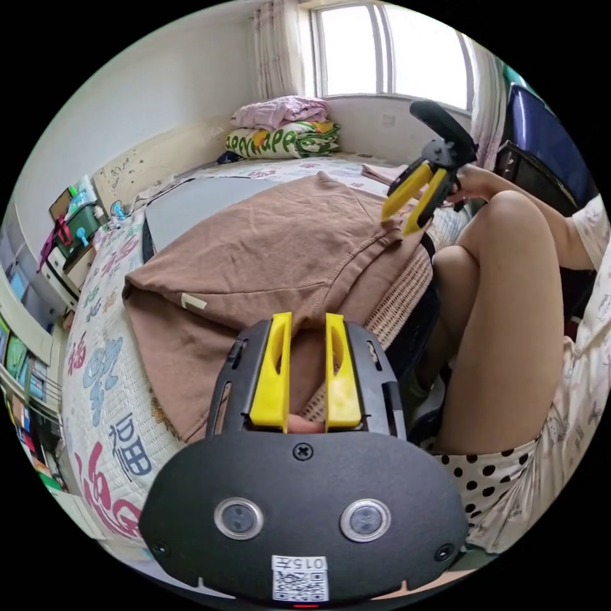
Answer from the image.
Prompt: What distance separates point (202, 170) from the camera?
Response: approximately 161.0 cm

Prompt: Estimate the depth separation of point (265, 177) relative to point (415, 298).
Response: approximately 51.7 cm

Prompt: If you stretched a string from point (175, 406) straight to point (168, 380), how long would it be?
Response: approximately 4.7 cm

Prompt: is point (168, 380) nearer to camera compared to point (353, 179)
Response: yes

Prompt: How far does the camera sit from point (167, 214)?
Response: approximately 63.6 cm

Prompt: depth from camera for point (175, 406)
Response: approximately 18.8 cm

